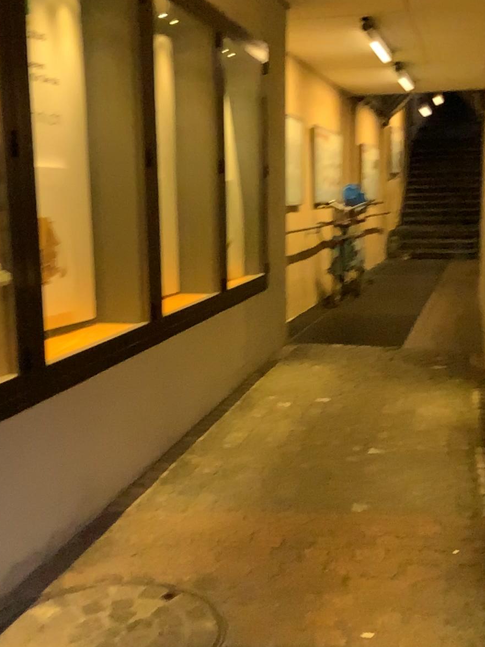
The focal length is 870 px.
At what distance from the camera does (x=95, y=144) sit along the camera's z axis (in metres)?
3.82

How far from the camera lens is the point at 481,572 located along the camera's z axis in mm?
2834

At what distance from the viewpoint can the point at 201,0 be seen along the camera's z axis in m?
4.75

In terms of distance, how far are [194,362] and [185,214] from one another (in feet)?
2.66

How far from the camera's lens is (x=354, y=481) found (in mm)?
3748

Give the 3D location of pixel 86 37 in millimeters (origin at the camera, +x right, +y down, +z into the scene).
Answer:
(-658, -1213, 3737)

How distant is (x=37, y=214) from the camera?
3709 mm

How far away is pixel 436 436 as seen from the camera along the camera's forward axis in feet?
14.4

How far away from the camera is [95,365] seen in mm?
3464

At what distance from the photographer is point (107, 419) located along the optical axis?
143 inches

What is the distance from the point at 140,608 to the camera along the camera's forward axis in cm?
263

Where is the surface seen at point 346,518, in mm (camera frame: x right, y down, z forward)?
(398, 749, 3335)

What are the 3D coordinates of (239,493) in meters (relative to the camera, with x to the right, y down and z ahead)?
(-0.01, 0.70, 3.60)
